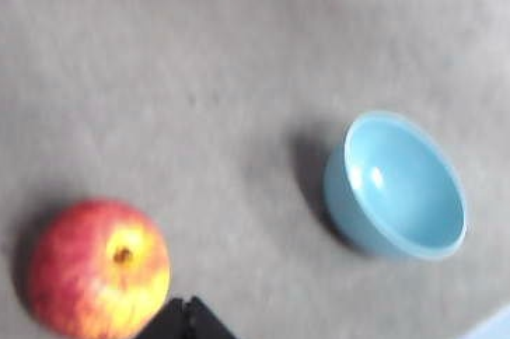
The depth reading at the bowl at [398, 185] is 0.53 metres.
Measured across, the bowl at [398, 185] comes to 0.11 metres.
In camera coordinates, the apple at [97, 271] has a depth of 0.34 metres.
